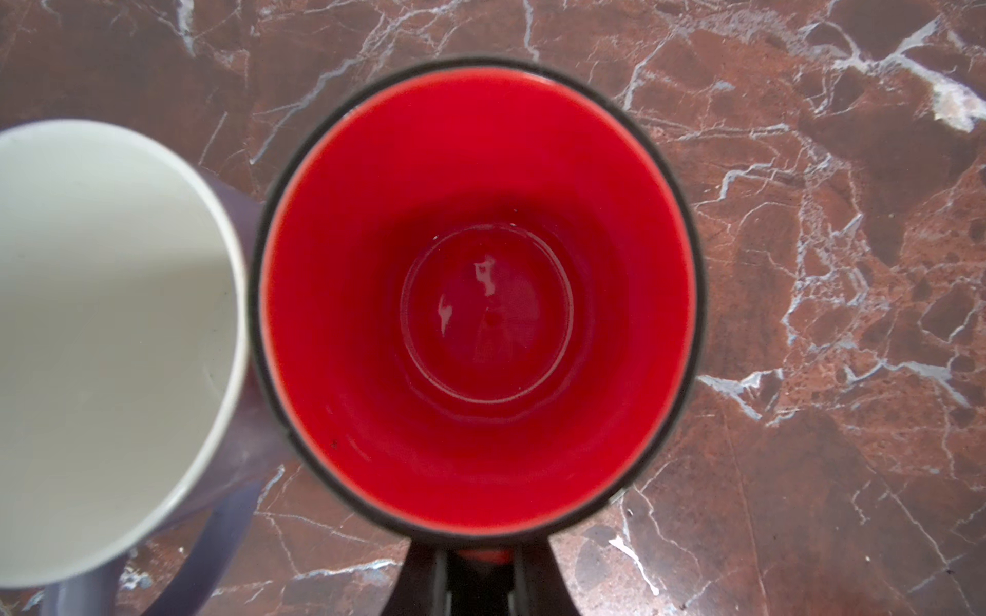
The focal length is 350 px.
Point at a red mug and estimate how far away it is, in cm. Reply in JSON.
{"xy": [477, 287], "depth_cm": 14.2}
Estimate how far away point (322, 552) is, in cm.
14.6
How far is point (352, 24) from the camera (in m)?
0.171
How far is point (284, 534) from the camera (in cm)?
14.7
